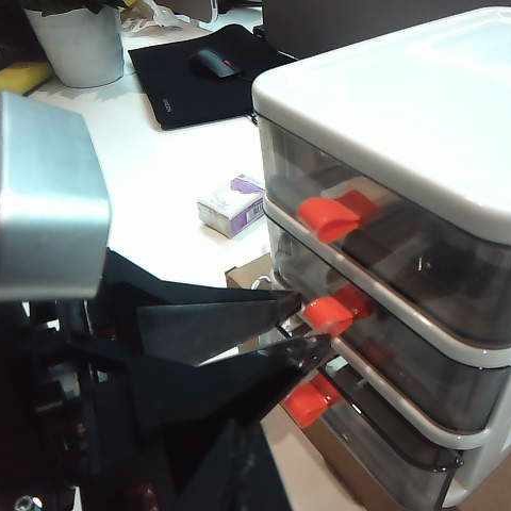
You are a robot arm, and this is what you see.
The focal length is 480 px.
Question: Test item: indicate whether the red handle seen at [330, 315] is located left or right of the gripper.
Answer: right

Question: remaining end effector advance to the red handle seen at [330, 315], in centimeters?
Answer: 9.5

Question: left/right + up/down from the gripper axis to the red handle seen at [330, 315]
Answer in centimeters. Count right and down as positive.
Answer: 2.3, 4.4

